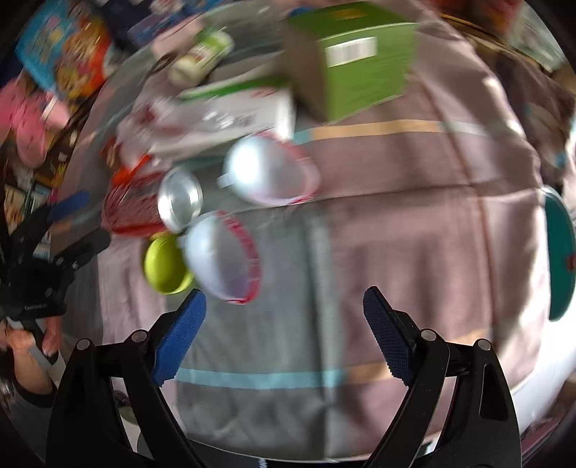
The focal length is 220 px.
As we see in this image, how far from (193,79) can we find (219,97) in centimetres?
10.6

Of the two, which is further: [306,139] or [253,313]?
[306,139]

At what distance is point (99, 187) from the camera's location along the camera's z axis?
0.254 metres

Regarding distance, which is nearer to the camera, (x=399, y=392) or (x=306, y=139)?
(x=399, y=392)

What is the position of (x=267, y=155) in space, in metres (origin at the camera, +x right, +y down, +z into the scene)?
(-0.014, -0.062, 0.172)

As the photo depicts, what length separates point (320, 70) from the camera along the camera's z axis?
128 mm

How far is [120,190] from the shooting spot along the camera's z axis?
16.2cm

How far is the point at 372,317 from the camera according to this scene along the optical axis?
9.8cm

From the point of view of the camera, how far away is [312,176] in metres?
0.165

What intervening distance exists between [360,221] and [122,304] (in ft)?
0.866

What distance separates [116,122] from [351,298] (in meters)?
0.474

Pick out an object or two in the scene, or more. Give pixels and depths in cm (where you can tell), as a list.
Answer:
- small green bowl (162,266): 18.9 cm
- lids (223,259): 17.9 cm
- teal trash bin (559,259)
- can (143,208): 14.8 cm
- striped mauve cloth (413,215): 15.2 cm
- white box (234,115)

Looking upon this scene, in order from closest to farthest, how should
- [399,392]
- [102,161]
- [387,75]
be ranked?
[399,392]
[387,75]
[102,161]

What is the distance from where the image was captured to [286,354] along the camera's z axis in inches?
6.04

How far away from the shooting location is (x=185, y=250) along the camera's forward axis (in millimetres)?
160

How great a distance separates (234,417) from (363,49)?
12.51 inches

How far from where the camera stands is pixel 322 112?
17.7 cm

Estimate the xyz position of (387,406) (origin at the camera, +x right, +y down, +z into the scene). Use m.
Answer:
(0.082, 0.139, 0.120)
